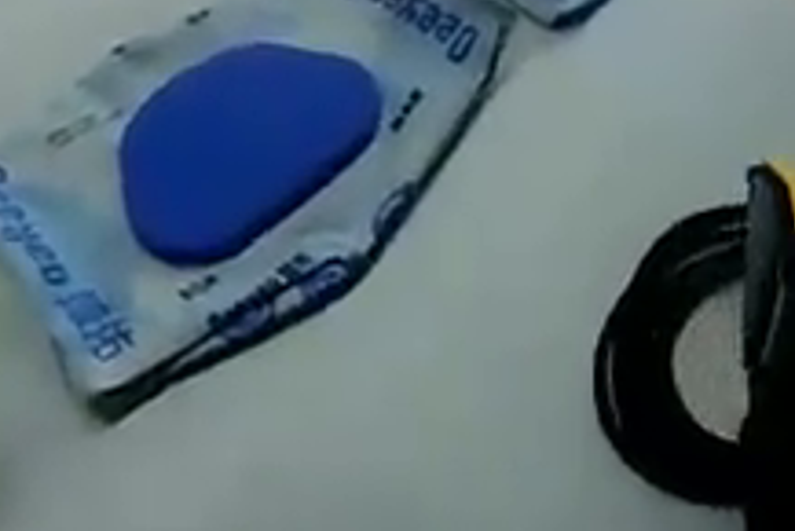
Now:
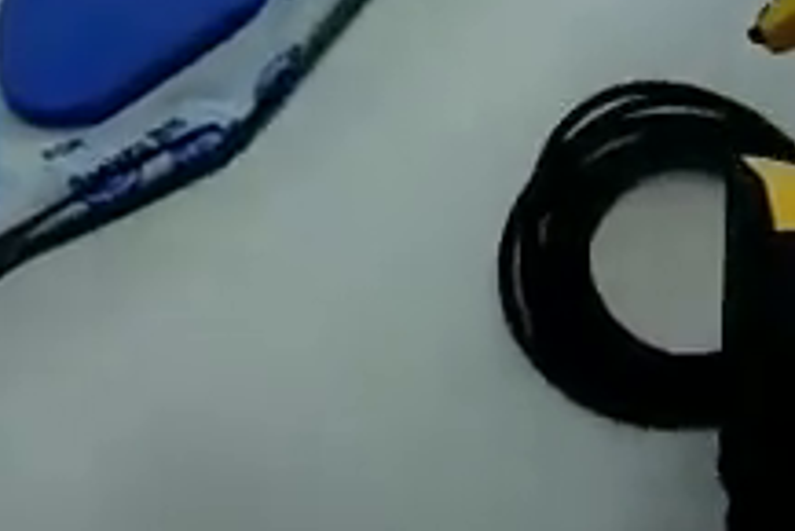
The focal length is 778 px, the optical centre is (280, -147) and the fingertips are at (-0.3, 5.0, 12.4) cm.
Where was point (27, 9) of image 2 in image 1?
[149, 146]
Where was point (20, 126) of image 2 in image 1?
[154, 265]
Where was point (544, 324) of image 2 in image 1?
[630, 420]
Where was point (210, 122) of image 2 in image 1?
[333, 256]
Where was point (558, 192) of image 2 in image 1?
[646, 300]
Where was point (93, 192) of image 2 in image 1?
[230, 327]
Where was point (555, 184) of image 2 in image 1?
[644, 294]
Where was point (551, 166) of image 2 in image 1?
[642, 280]
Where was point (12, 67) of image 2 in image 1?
[140, 206]
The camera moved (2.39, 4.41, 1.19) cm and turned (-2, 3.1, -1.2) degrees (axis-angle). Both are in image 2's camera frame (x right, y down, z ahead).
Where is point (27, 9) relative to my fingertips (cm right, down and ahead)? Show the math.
In image 1: (149, 146)
Lens distortion: too large to triangulate
Depth by eye ~ 26.3 cm
Right of the camera ~ -9.0 cm
Down from the camera ~ 5.5 cm
Offset = (right, down, depth) - fingertips = (-9.0, 5.5, 26.3) - (-0.3, 5.0, 12.4) = (-8.7, 0.5, 13.9) cm
Between the fingers? no
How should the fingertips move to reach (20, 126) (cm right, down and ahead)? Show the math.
In image 1: (154, 265)
Lens distortion: too large to triangulate
Depth by eye ~ 22.9 cm
Right of the camera ~ -8.4 cm
Down from the camera ~ 8.7 cm
Offset = (right, down, depth) - fingertips = (-8.4, 8.7, 22.9) - (-0.3, 5.0, 12.4) = (-8.1, 3.7, 10.5) cm
Between the fingers? no
